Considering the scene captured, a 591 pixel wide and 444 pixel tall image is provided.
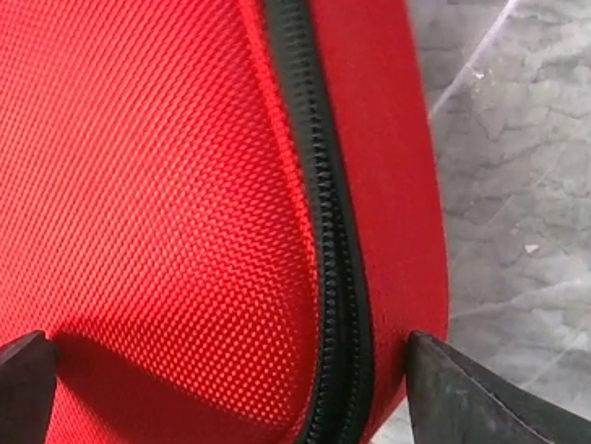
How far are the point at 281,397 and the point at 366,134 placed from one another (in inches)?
2.15

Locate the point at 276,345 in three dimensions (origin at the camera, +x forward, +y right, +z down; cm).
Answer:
(12.1, -0.4, 2.4)

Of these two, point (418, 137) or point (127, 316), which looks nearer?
point (127, 316)

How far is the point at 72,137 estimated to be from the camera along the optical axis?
138mm

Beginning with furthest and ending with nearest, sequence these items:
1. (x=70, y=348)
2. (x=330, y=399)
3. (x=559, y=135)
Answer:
(x=559, y=135) > (x=70, y=348) > (x=330, y=399)

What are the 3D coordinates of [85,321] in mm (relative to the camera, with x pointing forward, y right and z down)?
(140, -47, 22)

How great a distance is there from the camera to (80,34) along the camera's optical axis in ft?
0.445

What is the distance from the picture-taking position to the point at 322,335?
117mm

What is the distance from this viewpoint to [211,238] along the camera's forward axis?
0.124 m

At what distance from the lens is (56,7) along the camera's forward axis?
5.44 inches

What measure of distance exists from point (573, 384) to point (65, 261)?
0.147 metres

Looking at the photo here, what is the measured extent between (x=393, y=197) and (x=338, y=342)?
0.036m

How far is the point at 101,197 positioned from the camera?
0.445 ft

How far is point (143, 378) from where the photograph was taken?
0.441 feet

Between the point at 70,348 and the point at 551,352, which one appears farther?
the point at 551,352

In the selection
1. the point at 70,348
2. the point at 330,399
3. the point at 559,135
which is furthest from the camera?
the point at 559,135

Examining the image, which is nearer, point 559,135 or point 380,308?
point 380,308

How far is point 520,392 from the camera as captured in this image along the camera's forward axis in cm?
10.6

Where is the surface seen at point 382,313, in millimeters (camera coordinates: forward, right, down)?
(125, 17, 18)

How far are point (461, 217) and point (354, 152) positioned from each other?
0.287 feet

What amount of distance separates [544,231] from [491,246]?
1.6cm

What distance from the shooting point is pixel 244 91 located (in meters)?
0.121

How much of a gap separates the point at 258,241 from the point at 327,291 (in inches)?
0.63
